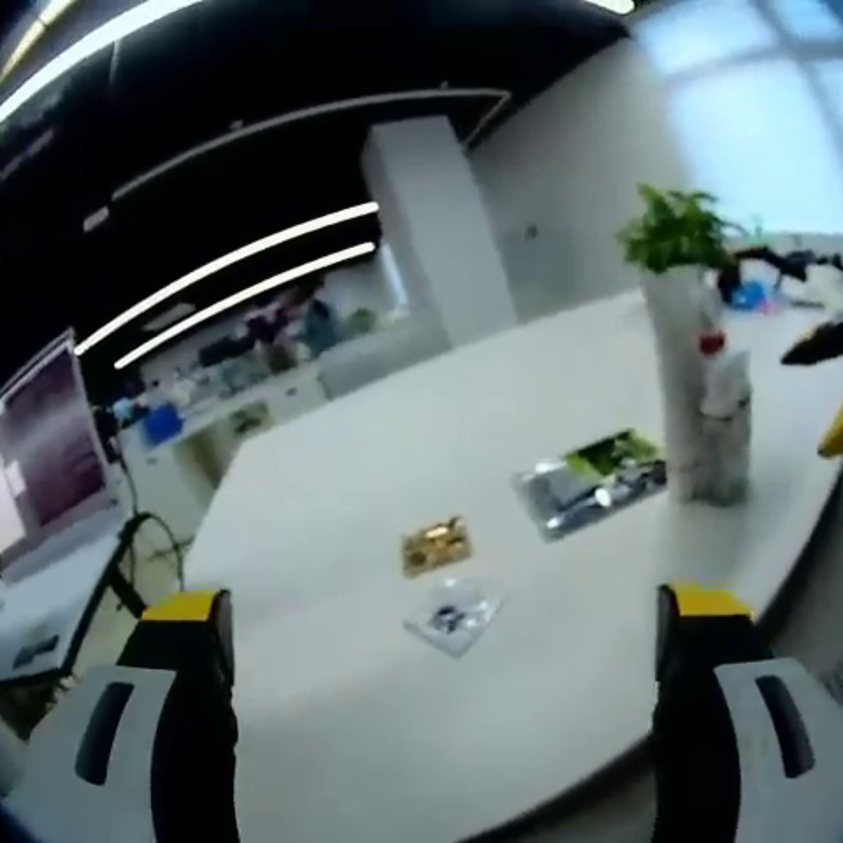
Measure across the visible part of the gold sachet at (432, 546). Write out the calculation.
Physical span ≈ 6.5 cm
Opposite edges: (403, 557), (468, 534)
Span in the image = sqrt((468 - 403)^2 + (557 - 534)^2) = 69 px
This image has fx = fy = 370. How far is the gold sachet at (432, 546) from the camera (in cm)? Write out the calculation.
Depth = focal length * physical span / span in the image = 370 * 6.5 / 69 = 34.9 cm
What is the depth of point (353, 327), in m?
3.792
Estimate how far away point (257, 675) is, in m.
0.238
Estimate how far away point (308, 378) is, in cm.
228.6
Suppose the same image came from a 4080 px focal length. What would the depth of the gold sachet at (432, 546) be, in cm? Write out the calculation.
Depth = focal length * physical span / span in the image = 4080 * 6.5 / 69 = 384.3 cm
